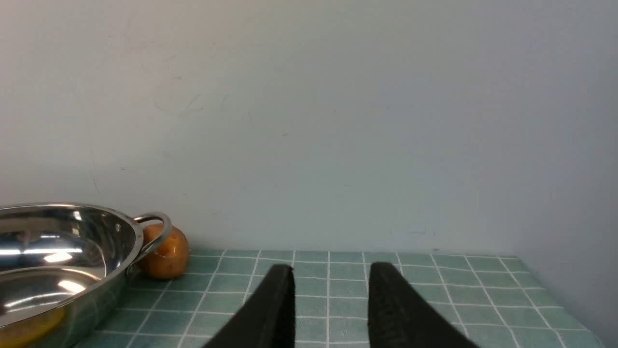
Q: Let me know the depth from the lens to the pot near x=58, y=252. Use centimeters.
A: 53.7cm
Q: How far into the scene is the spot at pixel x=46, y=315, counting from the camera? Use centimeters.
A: 36.2cm
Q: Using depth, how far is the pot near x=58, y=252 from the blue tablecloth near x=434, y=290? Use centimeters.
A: 46.2cm
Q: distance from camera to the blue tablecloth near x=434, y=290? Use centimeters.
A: 53.9cm
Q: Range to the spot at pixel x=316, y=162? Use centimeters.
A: 57.9cm
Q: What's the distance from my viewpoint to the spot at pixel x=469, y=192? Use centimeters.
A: 59.5cm
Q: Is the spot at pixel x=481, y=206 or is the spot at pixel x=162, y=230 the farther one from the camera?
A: the spot at pixel x=481, y=206
